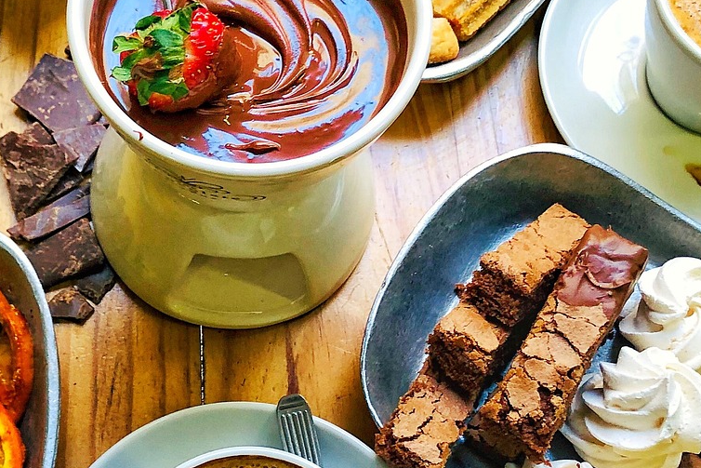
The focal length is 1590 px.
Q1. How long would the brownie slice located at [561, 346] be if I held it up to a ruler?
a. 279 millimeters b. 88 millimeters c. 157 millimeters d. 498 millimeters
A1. b

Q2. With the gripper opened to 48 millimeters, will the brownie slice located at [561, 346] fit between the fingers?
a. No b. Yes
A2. b

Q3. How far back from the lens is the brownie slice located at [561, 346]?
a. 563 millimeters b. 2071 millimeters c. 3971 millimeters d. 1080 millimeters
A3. a

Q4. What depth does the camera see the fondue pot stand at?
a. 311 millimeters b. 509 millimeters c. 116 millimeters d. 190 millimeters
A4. b

